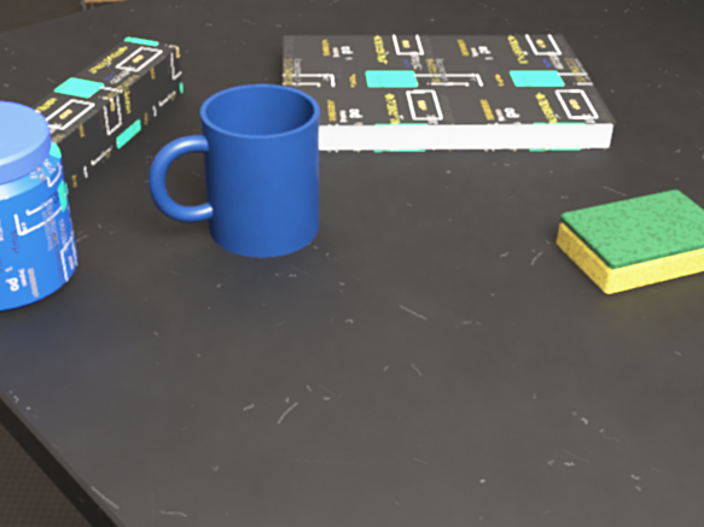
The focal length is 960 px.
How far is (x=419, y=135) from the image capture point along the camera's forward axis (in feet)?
2.354

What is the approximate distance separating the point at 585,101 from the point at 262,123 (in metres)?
0.270

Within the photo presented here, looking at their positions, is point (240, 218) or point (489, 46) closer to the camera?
point (240, 218)

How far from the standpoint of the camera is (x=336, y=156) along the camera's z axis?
0.713 meters

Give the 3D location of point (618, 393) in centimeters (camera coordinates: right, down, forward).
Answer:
(14.2, 6.9, 51.2)

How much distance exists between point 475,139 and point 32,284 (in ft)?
1.123

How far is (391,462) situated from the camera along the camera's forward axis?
0.468 meters

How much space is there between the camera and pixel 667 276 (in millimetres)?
593

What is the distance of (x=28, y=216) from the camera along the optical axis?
0.525 m

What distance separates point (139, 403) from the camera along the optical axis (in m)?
0.497

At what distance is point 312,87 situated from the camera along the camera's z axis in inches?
29.79

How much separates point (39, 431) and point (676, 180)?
0.470 m

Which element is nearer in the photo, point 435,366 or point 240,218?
point 435,366

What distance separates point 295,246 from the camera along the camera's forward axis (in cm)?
61.0

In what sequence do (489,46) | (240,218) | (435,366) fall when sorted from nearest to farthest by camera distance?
(435,366) → (240,218) → (489,46)

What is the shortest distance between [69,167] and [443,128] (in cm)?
27.0

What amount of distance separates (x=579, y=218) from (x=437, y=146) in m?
0.153

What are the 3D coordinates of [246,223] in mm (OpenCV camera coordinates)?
(-65, -25, 592)

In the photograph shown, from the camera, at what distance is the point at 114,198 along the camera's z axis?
2.158 ft

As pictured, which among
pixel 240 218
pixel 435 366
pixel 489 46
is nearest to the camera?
pixel 435 366

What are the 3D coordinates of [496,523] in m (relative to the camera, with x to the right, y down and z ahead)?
(0.066, 0.119, 0.440)

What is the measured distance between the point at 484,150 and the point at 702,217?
177 millimetres
